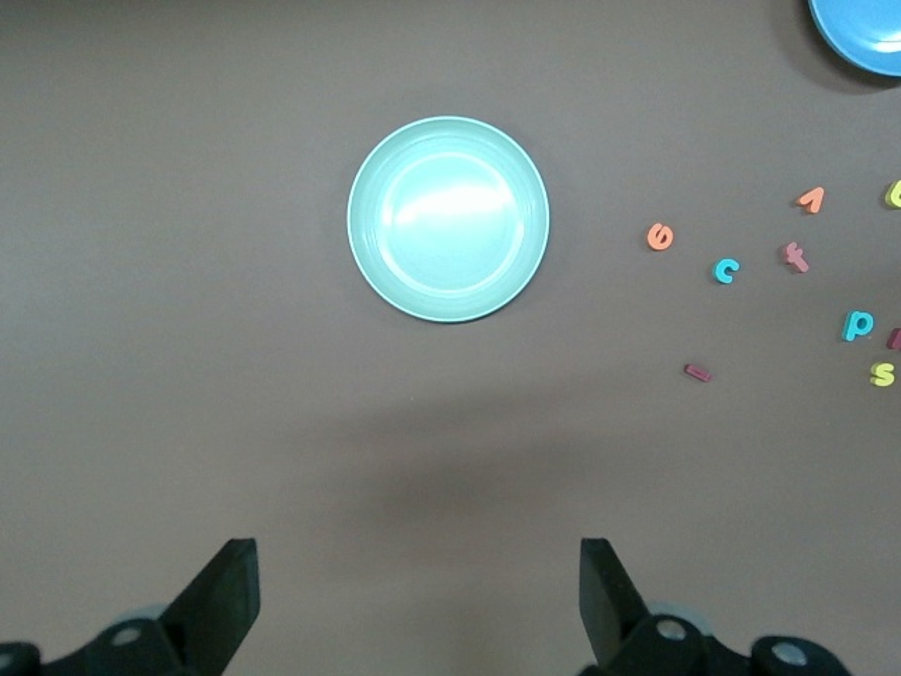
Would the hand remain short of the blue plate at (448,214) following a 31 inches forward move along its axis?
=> no
